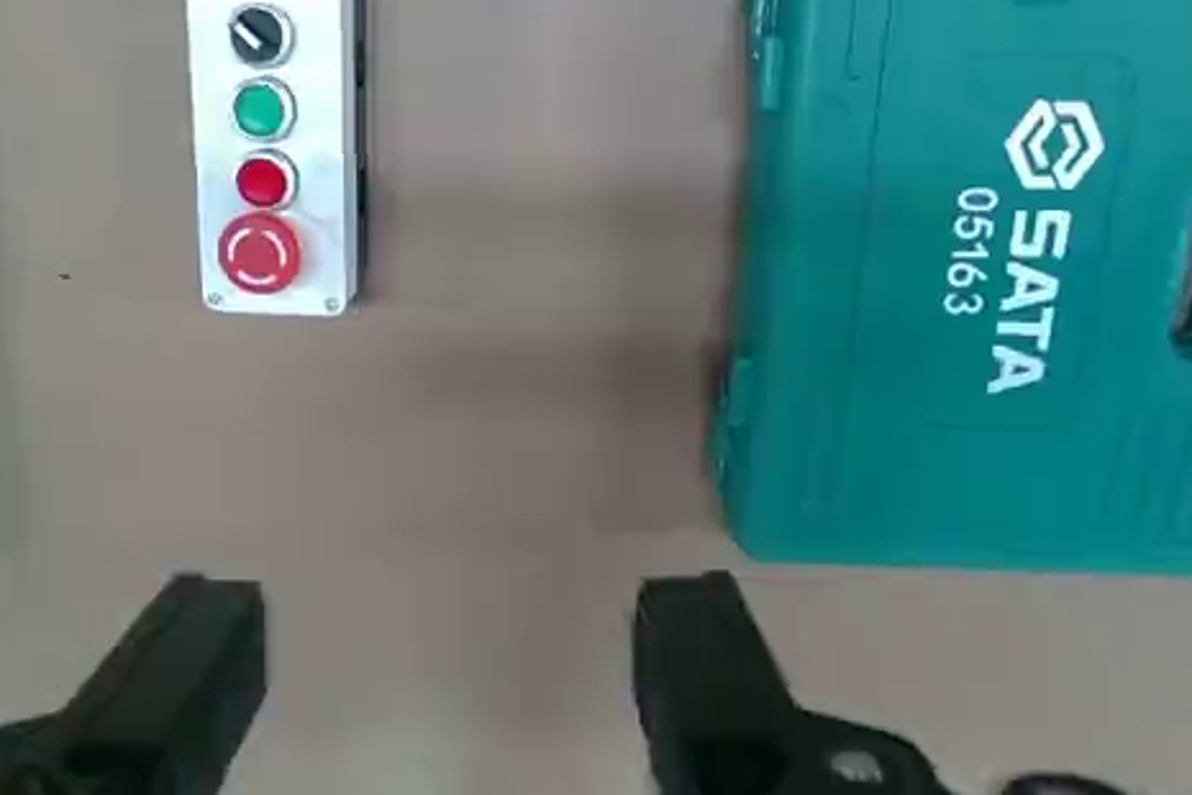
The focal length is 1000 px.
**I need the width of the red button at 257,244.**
Approx. 3.7 centimeters.

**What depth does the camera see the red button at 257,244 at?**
Approx. 47.2 centimeters.

